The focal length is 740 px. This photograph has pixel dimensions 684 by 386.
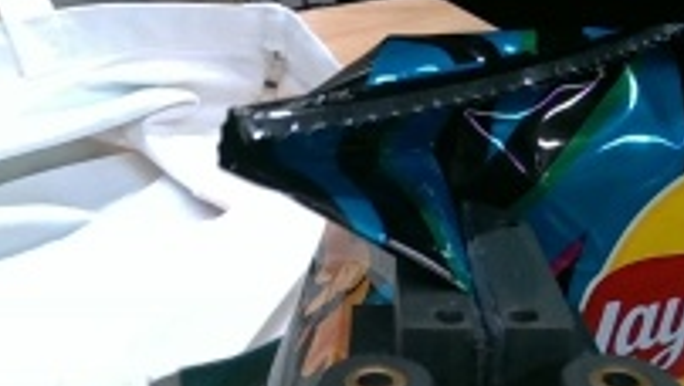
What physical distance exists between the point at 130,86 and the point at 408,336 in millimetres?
328

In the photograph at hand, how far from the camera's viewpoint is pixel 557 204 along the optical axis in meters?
0.113

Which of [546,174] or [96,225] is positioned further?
[96,225]

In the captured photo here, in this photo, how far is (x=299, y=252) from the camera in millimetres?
293

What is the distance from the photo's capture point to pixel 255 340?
255mm

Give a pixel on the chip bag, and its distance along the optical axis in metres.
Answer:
[678,208], 0.123 metres

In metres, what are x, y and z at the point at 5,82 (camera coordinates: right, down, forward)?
(-0.162, -0.053, 0.364)

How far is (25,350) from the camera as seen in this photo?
0.292 metres

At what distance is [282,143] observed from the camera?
0.307 feet

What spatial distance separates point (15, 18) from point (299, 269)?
193mm

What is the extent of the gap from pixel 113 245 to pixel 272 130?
28.4 cm

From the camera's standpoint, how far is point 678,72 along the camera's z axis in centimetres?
12.2

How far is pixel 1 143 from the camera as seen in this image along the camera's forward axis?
1.136 ft

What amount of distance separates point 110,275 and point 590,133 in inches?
10.56

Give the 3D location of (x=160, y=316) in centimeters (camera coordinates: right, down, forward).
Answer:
(-6.4, 4.4, 26.3)

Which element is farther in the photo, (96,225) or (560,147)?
(96,225)

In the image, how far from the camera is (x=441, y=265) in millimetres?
93

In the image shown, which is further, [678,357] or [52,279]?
[52,279]
